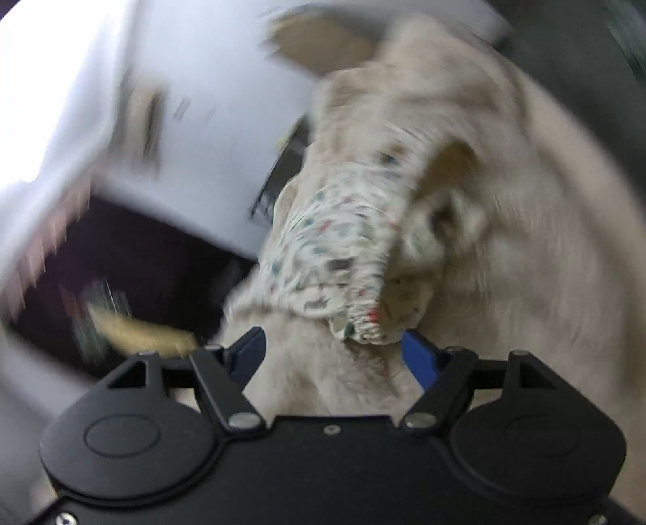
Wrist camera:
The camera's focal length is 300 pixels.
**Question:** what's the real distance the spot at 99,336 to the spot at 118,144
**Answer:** about 224 cm

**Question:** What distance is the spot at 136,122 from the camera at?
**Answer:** about 224 cm

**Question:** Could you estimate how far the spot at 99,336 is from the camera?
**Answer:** about 146 cm

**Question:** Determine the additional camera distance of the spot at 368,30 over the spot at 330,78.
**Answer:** about 84 cm

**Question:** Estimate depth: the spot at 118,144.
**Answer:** about 251 cm

